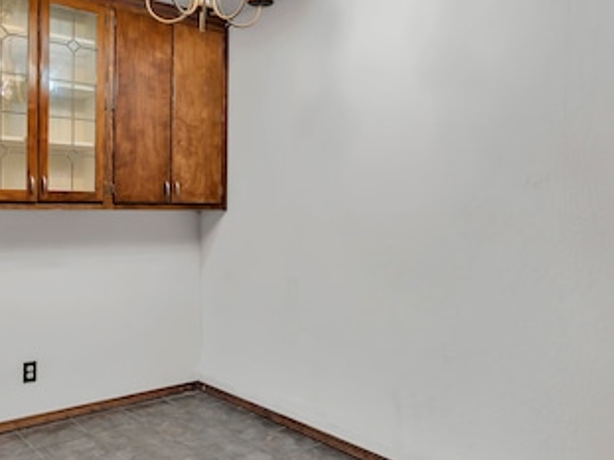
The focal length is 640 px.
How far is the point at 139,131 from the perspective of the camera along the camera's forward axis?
12.0 ft

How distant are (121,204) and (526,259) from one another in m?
2.22

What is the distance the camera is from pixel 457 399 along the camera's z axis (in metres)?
2.81

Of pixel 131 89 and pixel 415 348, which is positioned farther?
pixel 131 89

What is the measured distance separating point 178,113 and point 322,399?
6.15 ft

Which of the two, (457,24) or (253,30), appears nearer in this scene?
(457,24)

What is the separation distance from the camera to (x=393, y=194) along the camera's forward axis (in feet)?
10.00

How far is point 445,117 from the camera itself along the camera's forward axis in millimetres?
2819

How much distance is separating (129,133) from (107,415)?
167cm

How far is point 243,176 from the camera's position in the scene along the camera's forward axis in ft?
13.0

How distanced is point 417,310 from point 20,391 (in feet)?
7.41

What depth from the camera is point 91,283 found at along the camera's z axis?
150 inches

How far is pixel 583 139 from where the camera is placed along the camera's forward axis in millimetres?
2371

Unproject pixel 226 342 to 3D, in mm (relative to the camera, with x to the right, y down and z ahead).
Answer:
(-522, 721, 4100)

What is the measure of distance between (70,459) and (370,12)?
2.65 meters

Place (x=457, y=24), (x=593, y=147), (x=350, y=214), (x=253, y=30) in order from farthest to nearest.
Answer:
(x=253, y=30) > (x=350, y=214) > (x=457, y=24) > (x=593, y=147)

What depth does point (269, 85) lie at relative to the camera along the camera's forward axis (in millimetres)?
3744

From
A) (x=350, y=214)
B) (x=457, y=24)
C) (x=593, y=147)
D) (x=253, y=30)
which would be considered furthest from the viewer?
(x=253, y=30)

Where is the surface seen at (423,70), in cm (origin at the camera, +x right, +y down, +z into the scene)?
(53, -73, 289)

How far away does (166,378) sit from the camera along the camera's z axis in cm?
415

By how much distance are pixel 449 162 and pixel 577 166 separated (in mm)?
574

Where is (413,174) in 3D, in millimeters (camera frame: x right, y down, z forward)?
(495, -260, 2957)
